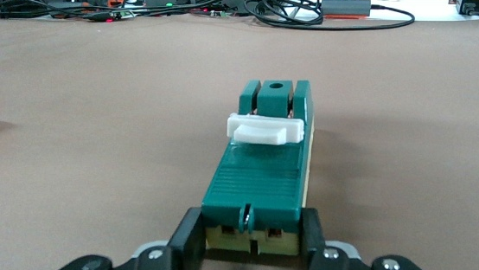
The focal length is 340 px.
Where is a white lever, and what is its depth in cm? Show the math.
Pixel: (265, 130)
Endpoints: (227, 127), (302, 133)
Size in the image = sqrt((302 - 227)^2 + (133 - 127)^2) = 75 px
Real size: about 3.9 cm
Distance from the camera = focal length * real size / size in the image = 340 * 3.9 / 75 = 17.7 cm
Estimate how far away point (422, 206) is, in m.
0.182
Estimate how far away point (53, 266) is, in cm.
15.4
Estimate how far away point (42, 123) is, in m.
0.281
